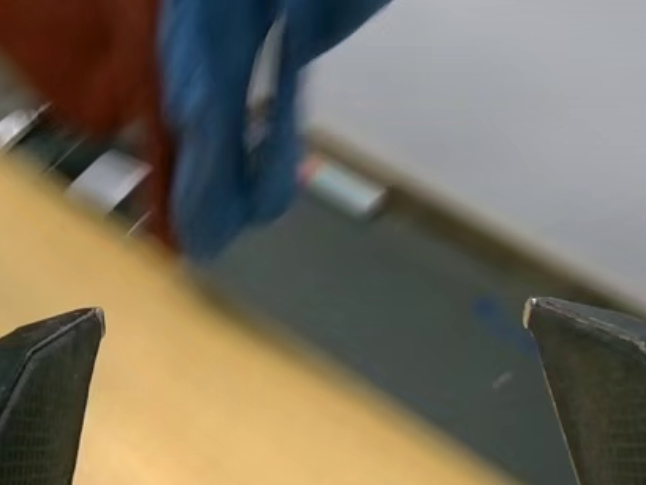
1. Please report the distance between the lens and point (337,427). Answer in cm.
Looks like 31.3 centimeters.
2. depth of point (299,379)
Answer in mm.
About 328 millimeters from the camera.
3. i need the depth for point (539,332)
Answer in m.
Roughly 0.106 meters.
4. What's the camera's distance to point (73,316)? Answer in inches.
Looks like 3.7 inches.
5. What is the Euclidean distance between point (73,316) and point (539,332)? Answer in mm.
76 millimeters or so.
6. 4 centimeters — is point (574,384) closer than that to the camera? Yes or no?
No.
